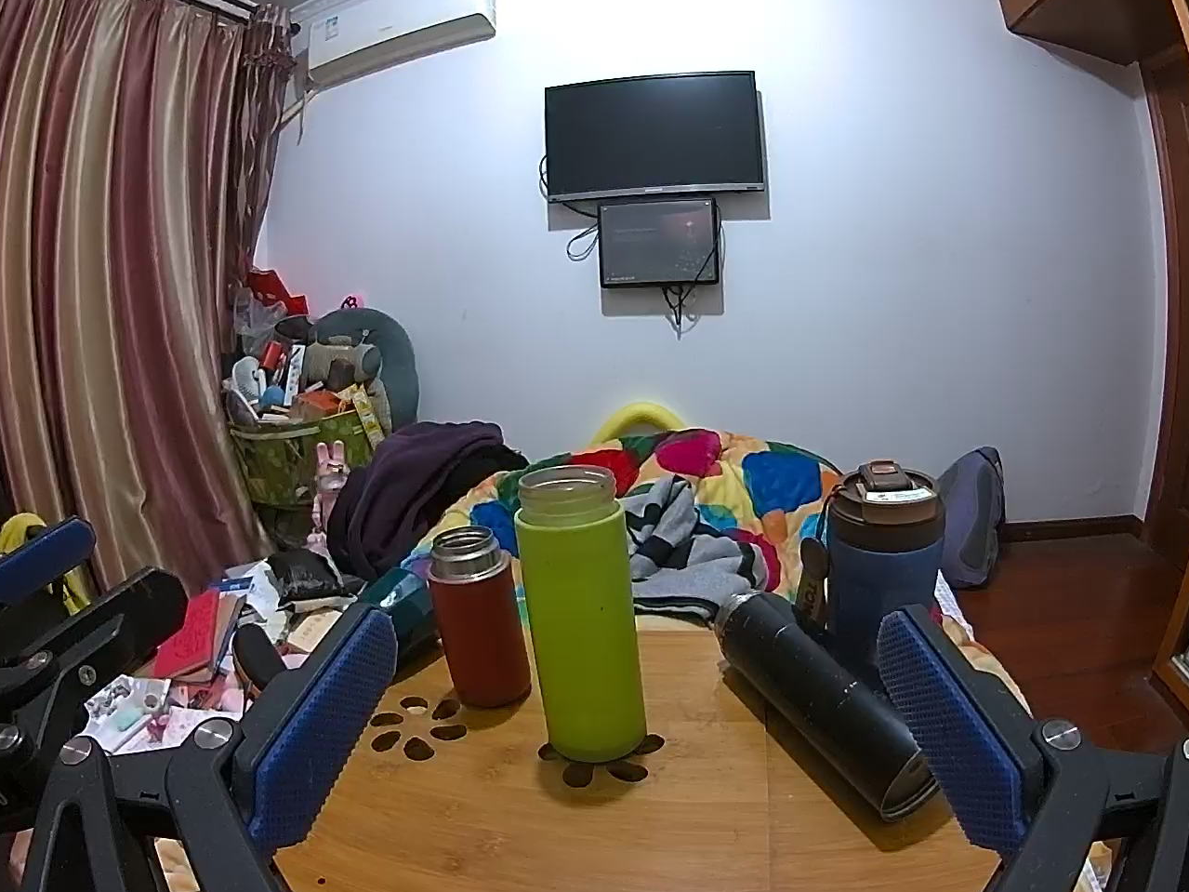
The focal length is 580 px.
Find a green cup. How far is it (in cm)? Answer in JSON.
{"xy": [581, 613], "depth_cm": 30.4}
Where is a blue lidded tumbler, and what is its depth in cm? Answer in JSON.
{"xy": [885, 565], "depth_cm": 33.2}
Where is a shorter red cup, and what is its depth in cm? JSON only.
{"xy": [479, 618], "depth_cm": 36.7}
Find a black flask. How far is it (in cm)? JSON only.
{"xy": [823, 709], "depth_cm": 29.3}
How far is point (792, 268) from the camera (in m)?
1.85
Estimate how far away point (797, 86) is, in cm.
166.9
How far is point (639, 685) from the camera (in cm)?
33.3
